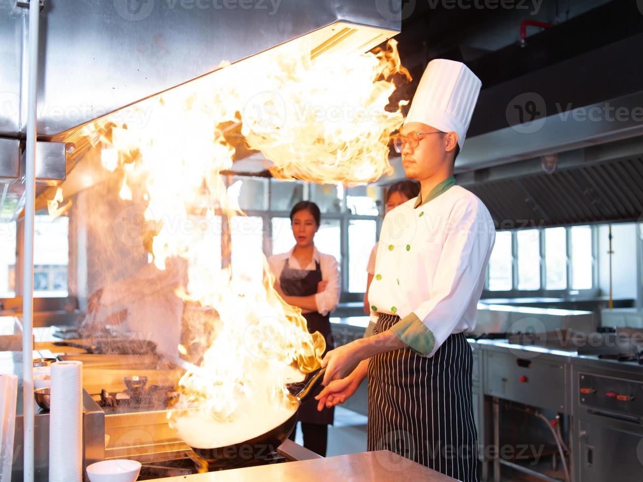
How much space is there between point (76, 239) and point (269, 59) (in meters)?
5.80

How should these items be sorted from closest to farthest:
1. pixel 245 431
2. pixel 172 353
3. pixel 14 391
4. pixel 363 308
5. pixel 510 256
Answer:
pixel 14 391 → pixel 245 431 → pixel 172 353 → pixel 363 308 → pixel 510 256

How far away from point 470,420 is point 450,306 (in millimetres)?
404

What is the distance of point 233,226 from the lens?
7.58 metres

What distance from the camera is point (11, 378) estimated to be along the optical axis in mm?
1204

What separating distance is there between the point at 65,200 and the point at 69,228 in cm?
216

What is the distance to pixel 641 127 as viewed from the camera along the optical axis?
113 inches

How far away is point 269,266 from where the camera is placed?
13.3 ft

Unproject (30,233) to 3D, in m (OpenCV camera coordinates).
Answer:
(-0.57, -0.01, 1.14)

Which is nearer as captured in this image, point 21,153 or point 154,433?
point 21,153

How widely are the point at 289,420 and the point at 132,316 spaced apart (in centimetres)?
219

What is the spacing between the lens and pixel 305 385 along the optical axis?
5.24 ft

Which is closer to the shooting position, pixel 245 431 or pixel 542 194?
pixel 245 431

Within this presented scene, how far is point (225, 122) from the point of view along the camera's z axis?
7.46 feet

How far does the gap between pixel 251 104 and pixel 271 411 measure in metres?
1.05

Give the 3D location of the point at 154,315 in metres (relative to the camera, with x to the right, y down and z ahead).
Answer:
(-1.02, 0.45, 3.60)

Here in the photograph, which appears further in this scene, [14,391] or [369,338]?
[369,338]

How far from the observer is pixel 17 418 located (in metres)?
1.28

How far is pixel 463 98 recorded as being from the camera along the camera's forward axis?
2.02m

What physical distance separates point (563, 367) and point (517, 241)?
786 cm

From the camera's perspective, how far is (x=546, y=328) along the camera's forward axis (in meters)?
4.77

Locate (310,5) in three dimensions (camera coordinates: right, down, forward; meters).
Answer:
(-0.02, -0.53, 1.34)

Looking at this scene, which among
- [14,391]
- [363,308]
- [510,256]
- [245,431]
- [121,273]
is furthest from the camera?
[510,256]
